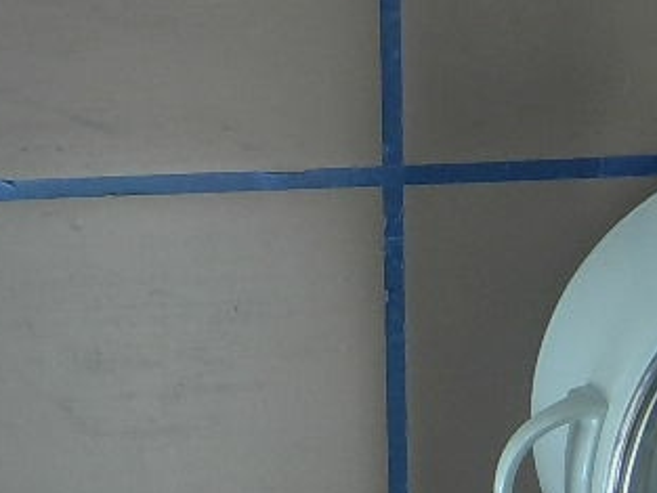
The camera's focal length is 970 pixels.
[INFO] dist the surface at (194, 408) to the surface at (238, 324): 5.0 centimeters
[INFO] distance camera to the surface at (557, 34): 46.2 centimeters
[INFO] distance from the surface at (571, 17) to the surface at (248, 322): 21.2 centimeters
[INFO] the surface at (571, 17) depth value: 46.0 centimeters
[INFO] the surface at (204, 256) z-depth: 48.0 centimeters
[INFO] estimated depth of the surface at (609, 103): 46.8 centimeters
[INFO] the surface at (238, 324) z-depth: 48.6 centimeters
